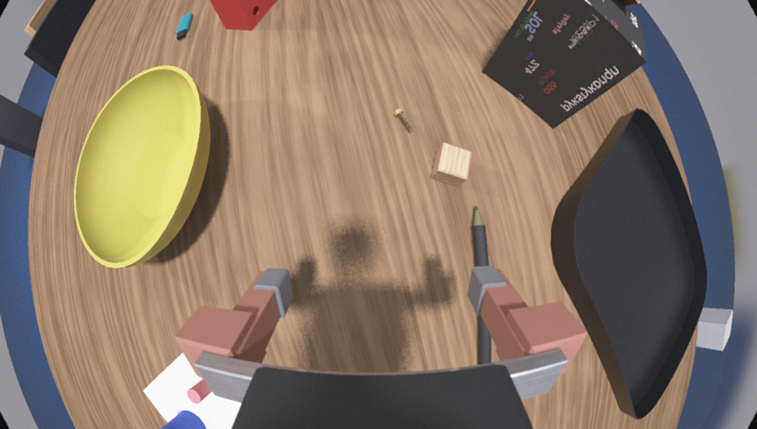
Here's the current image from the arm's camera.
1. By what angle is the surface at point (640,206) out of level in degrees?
0
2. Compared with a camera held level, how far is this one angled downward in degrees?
81
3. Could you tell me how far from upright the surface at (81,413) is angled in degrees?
90
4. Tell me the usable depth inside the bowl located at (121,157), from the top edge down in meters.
0.05
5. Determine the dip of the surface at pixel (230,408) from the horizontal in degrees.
0
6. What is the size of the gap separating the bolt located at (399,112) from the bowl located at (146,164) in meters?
0.14
